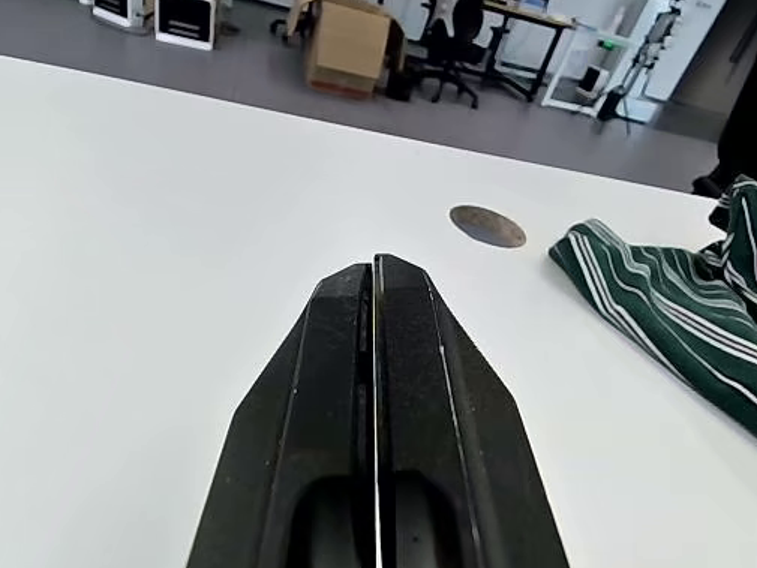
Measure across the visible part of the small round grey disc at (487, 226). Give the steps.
True size ≈ 6.1 cm
Opposite edges: (450, 214), (527, 239)
Apparent size = √((527 − 450)² + (239 − 214)²) = 81 px
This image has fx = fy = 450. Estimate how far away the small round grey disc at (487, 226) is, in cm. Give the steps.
Distance from the camera = focal length × true size ÷ apparent size = 450 × 6.1 ÷ 81 = 33.9 cm
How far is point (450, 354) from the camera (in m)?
0.065
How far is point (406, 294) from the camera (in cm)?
7.5
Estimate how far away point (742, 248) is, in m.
0.333
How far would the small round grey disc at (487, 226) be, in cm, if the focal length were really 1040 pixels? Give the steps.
Distance from the camera = focal length × true size ÷ apparent size = 1040 × 6.1 ÷ 81 = 78.3 cm
